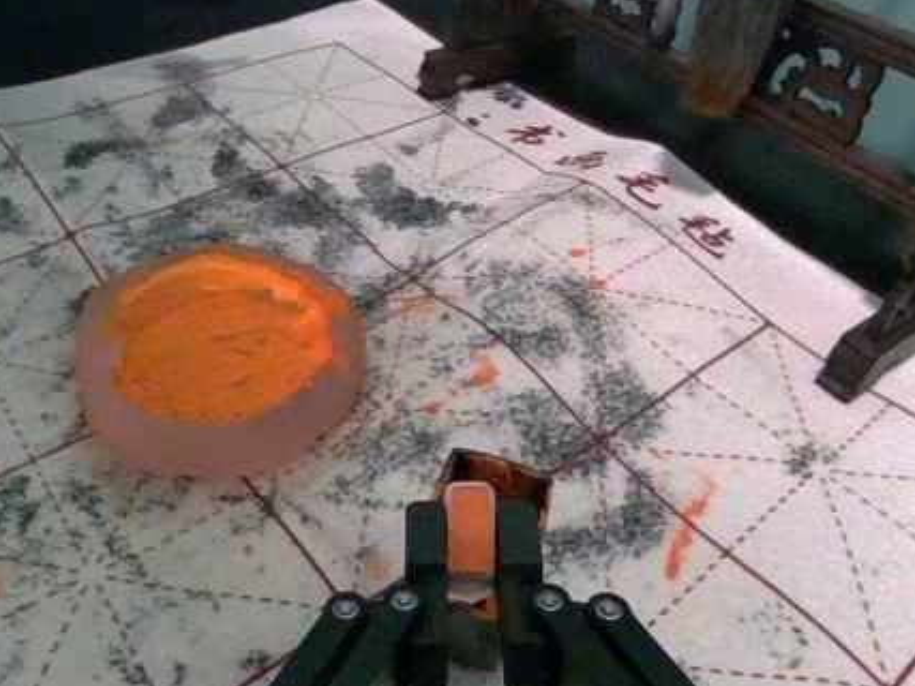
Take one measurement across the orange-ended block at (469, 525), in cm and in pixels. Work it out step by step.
Actual span ~ 2.2 cm
Opposite edges: (469, 481), (469, 603)
Span in the image = 603 - 481 = 122 px
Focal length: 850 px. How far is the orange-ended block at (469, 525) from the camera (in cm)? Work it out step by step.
Depth = focal length * actual span / span in the image = 850 * 2.2 / 122 = 15.3 cm
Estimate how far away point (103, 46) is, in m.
0.48
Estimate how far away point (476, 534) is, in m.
0.15
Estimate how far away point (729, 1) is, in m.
0.31
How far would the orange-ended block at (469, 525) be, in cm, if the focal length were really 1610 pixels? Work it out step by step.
Depth = focal length * actual span / span in the image = 1610 * 2.2 / 122 = 29.0 cm
